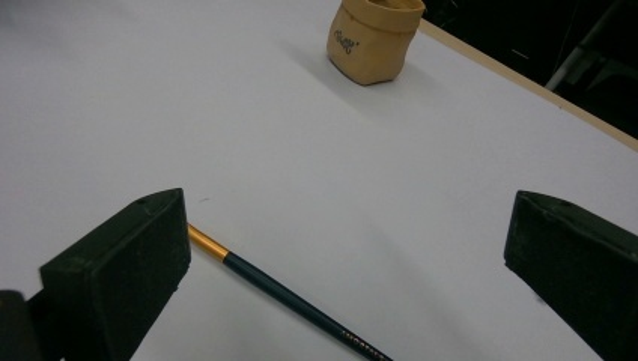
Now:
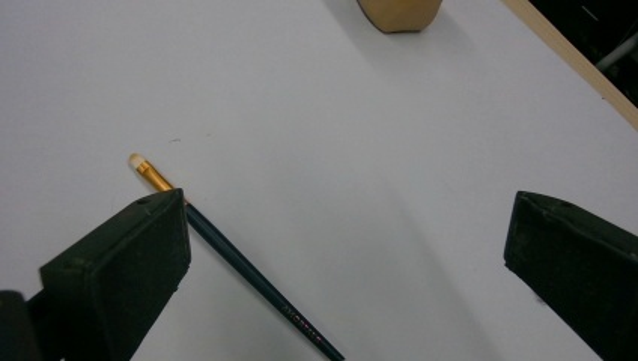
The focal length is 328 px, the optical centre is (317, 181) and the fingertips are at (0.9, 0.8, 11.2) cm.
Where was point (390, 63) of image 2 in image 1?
[375, 109]
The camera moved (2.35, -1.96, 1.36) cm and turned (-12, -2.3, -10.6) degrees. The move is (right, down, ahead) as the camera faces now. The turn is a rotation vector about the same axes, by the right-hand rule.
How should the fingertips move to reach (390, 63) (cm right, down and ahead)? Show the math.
Match in image 1: (375, 109)
Lens distortion: small
Without the rotation = (375, 109) rotated by (12, 2.3, 10.6) degrees = (413, 46)
Disparity in x = 413 - 390 = 23 px
Pixels from centre = 413 - 317 = 96 px
Depth = (focal length * move right - pixels from centre * move ahead) / disparity = (328 * 2.35 - 96 * 1.36) / 23 = (770.8 - 130.56) / 23 = 640.24 / 23 = 27.8 cm
Right of the camera = (x - centre x) * depth / focal length = (390 - 317) * 27.8 / 328 = 6.2 cm
Down from the camera = (y - centre y) * depth / focal length = (63 - 181) * 27.8 / 328 = -10.0 cm
Offset = (right, down, depth) - fingertips = (6.2, -10.0, 27.8) - (0.9, 0.8, 11.2) = (5.3, -10.8, 16.6) cm
Between the fingers? no
